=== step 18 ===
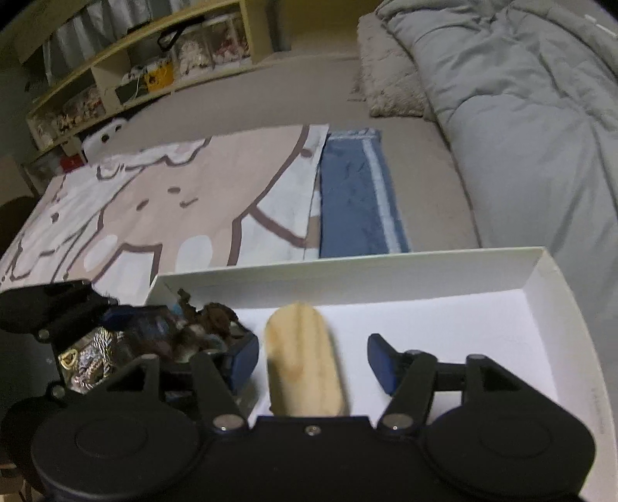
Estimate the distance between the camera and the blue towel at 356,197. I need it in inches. Approx. 12.0 inches
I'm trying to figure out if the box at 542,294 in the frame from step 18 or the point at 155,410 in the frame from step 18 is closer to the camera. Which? The point at 155,410 in the frame from step 18
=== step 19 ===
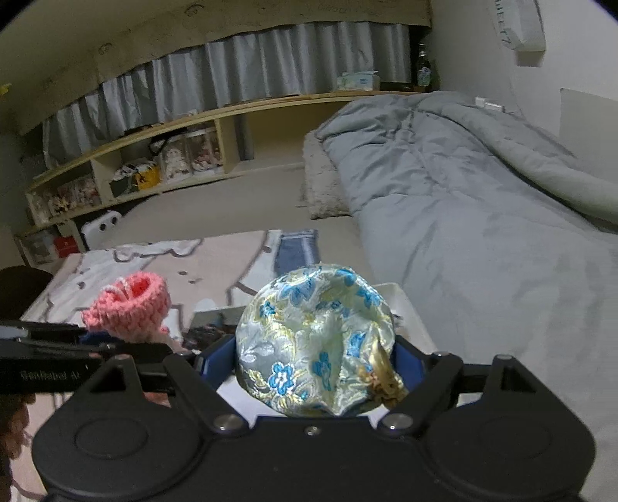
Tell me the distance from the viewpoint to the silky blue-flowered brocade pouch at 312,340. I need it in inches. Approx. 4.7 inches
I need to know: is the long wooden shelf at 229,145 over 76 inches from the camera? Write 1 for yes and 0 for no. 0
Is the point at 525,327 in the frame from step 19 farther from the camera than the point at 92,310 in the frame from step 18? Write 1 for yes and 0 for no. 1
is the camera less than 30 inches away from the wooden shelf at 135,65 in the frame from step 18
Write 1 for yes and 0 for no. 0
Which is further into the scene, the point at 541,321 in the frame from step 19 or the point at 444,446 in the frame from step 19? The point at 541,321 in the frame from step 19
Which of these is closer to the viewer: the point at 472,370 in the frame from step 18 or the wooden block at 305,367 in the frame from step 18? The point at 472,370 in the frame from step 18
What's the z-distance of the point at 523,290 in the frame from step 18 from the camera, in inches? Approx. 7.8 inches
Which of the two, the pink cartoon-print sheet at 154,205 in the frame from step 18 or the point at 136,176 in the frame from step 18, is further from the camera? The point at 136,176 in the frame from step 18
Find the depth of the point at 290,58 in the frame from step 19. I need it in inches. Approx. 45.8 inches
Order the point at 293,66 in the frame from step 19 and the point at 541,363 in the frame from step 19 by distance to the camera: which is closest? The point at 541,363 in the frame from step 19
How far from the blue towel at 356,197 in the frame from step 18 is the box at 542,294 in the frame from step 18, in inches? Approx. 8.2 inches
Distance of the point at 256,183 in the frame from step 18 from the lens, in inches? Approx. 13.5 inches
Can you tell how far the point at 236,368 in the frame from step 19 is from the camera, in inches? Approx. 4.7 inches
